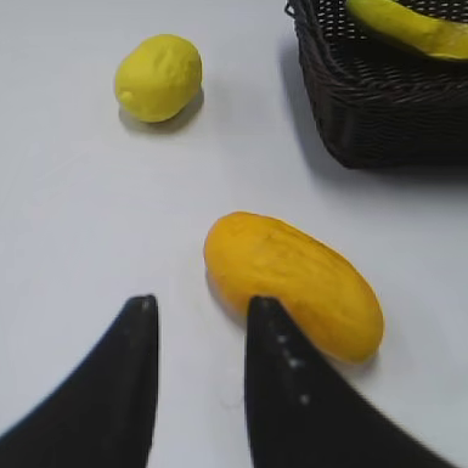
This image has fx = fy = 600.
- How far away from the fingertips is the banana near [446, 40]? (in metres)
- 0.412 m
